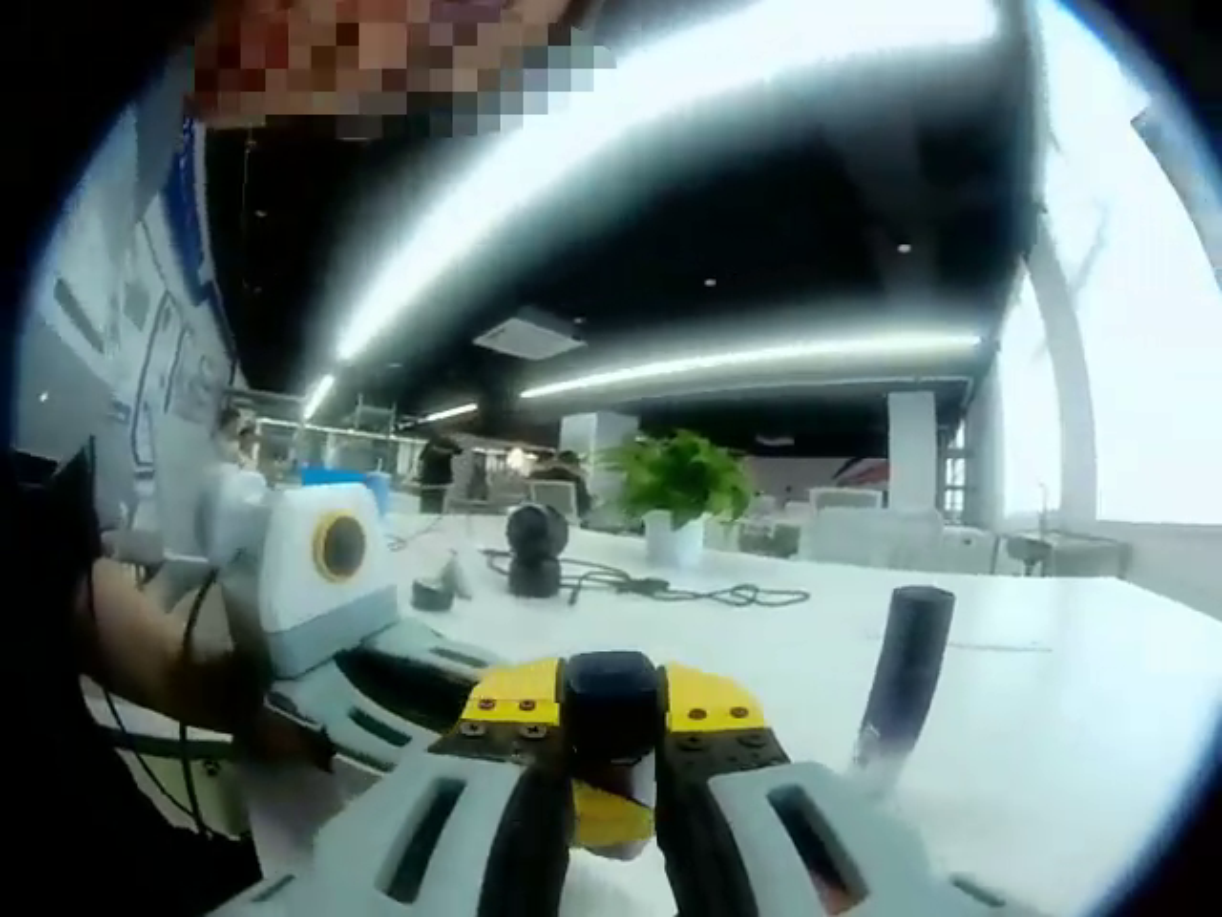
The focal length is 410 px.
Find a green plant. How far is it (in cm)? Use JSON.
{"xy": [684, 476], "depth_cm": 87.3}
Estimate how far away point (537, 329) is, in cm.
347.1
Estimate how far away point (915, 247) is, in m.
1.85
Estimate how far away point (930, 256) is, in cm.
188.4
